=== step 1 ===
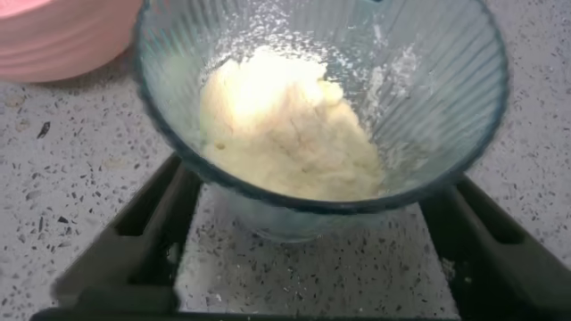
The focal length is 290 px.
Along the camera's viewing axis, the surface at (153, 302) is six centimetres out.
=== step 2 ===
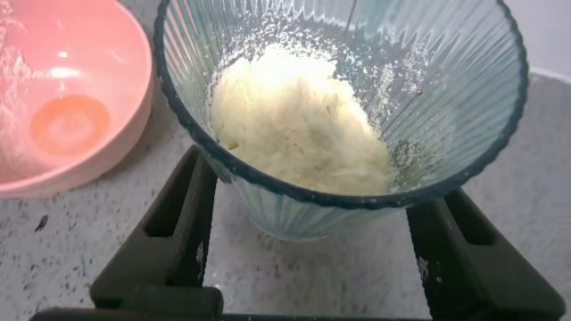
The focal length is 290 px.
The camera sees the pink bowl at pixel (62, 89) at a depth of twenty-three centimetres.
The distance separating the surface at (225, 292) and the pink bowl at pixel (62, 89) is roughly twenty centimetres.
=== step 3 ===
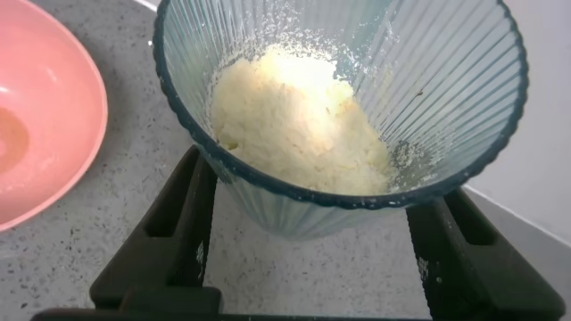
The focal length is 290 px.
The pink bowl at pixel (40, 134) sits twenty-one centimetres from the camera.
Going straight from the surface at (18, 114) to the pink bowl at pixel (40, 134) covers two centimetres.
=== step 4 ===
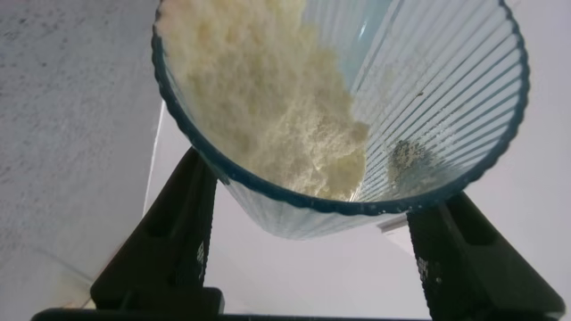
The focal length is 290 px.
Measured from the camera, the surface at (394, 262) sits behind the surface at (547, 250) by eleven centimetres.
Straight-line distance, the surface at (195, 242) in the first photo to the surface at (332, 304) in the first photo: eight centimetres.
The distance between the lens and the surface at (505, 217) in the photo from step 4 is thirty-eight centimetres.
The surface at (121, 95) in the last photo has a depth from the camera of thirty-three centimetres.
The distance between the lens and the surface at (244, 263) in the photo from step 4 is sixty-seven centimetres.
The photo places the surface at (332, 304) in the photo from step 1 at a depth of fourteen centimetres.
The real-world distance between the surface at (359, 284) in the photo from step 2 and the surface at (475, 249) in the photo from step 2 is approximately sixteen centimetres.
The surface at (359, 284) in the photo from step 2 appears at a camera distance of twenty-two centimetres.
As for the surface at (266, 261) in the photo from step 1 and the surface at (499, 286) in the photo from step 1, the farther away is the surface at (266, 261) in the photo from step 1.
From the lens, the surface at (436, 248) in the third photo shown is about nine centimetres away.
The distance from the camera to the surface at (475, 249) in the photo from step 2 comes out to eight centimetres.
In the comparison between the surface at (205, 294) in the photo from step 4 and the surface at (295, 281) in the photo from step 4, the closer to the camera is the surface at (205, 294) in the photo from step 4.
